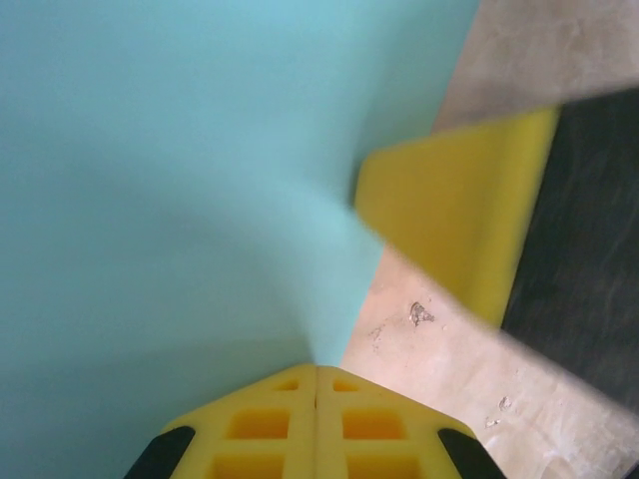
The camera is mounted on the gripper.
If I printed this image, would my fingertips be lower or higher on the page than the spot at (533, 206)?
The fingertips are lower in the image.
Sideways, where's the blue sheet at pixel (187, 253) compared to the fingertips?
2.3 centimetres to the left, approximately.
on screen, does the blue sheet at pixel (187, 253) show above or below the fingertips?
The blue sheet at pixel (187, 253) appears above the fingertips in the image.
